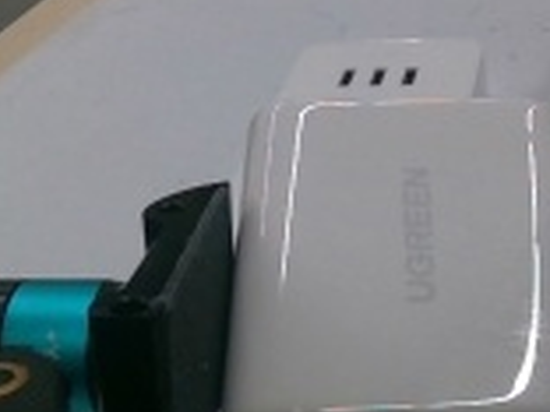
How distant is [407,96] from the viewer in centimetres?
32.4

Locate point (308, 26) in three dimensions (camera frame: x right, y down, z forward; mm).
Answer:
(21, -105, 451)

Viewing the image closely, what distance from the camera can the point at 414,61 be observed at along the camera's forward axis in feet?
1.120

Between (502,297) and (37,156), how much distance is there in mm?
361

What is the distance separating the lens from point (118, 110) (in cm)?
42.9

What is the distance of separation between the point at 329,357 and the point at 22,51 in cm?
47.8

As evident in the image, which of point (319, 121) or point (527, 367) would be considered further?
point (319, 121)

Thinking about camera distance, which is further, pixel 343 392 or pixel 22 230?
pixel 22 230

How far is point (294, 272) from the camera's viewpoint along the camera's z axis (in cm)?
9.1

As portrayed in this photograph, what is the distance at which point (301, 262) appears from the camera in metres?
0.091

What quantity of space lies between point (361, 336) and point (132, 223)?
0.276 meters

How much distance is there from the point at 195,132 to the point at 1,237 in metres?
0.105

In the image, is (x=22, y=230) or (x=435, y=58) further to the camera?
(x=22, y=230)

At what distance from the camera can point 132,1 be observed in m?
0.532

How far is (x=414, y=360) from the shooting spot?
3.26 inches

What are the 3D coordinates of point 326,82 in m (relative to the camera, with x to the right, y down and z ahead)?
(0.024, -0.055, 0.345)

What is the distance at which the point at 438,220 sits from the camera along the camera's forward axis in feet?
0.306

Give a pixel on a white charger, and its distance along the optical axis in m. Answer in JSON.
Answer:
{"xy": [417, 290], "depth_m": 0.088}
